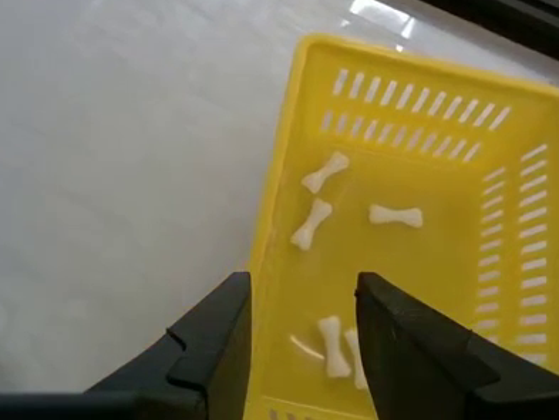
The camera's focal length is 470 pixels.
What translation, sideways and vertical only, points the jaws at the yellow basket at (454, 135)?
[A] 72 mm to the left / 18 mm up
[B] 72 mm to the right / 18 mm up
B
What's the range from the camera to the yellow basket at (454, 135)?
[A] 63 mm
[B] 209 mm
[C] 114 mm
B
